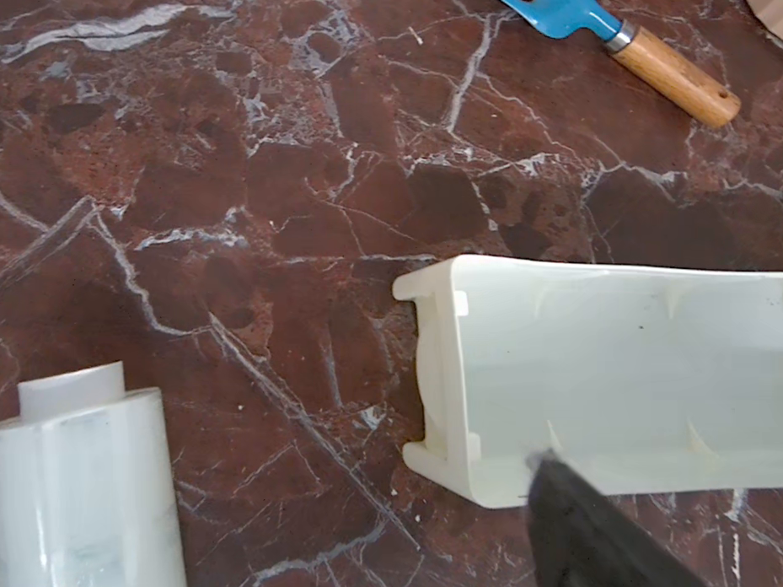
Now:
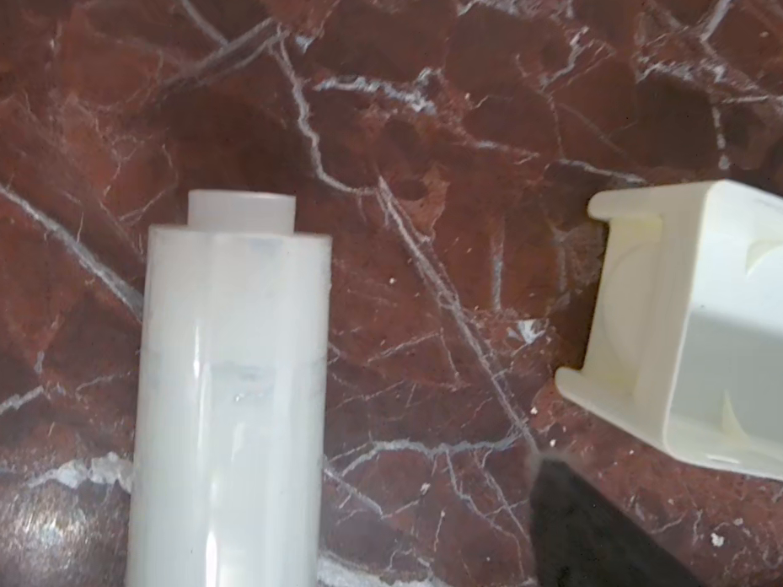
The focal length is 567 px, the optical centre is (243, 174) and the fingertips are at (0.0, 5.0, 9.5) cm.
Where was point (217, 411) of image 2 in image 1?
out of view
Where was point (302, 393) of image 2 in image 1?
[151, 553]
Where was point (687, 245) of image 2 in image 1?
[449, 318]
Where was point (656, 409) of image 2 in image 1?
[463, 468]
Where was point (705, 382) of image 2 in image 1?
[523, 422]
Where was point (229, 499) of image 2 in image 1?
out of view
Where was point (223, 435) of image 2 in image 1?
out of view
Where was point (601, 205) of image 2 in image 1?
[401, 289]
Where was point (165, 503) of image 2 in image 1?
out of view
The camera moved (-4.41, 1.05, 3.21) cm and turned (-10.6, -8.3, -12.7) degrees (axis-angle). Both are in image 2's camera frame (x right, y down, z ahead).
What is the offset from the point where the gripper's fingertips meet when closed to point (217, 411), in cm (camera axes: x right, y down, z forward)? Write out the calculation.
Same point in image 1: out of view, so can't triangulate
Depth by eye: about 18.3 cm
Right of the camera: about -0.8 cm
Down from the camera: about 7.2 cm
Offset = (right, down, depth) - fingertips = (-0.8, 7.2, 18.3) - (0.0, 5.0, 9.5) = (-0.8, 2.2, 8.8) cm
If I closed now, would that point be between the fingertips? no
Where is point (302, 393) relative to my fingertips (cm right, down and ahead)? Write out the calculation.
Same point in image 1: (151, 553)
Lens distortion: small
With the camera's turn undone = (151, 553) rotated by (10.6, 8.3, 12.7) degrees = (177, 395)
Parallax in x = 177 - 302 = -125 px
Pixels from centre = 177 - 243 = -66 px
Depth = (focal length * move right - pixels from centre * move ahead) / parallax = (567 * (-4.41) - (-66) * 3.21) / (-125) = (-2500.47 - (-211.86)) / (-125) = -2288.61 / (-125) = 18.3 cm
Right of the camera: about 1.9 cm
Down from the camera: about 6.6 cm
Offset = (right, down, depth) - fingertips = (1.9, 6.6, 18.3) - (0.0, 5.0, 9.5) = (1.9, 1.6, 8.8) cm
If I closed now, would that point be between the fingertips? no
